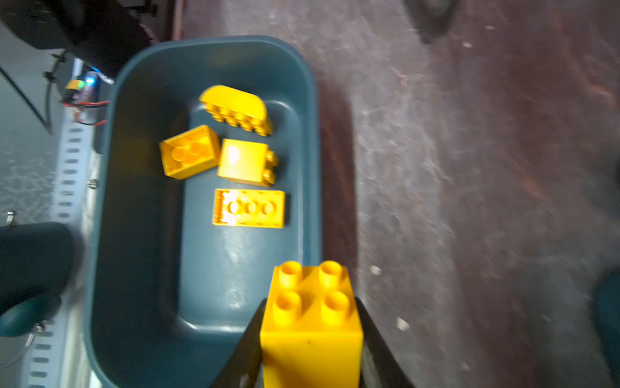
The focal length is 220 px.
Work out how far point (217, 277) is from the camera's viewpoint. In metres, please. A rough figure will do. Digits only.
0.21
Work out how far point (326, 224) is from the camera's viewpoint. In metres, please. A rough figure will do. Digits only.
0.21
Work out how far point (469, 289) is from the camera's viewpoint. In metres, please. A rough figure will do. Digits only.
0.19
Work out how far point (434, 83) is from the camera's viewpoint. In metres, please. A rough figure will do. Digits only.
0.22
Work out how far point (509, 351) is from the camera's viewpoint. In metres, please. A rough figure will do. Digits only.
0.19
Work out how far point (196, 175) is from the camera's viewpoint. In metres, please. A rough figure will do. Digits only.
0.22
